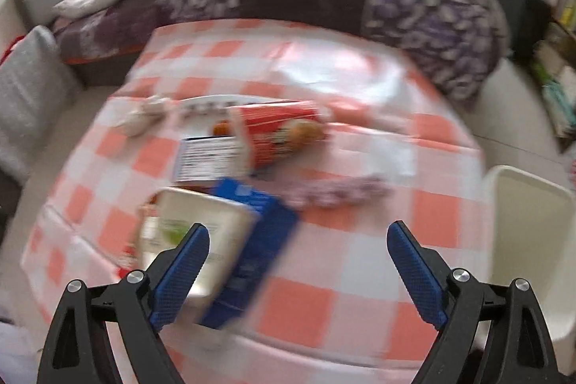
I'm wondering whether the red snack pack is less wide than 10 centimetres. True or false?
true
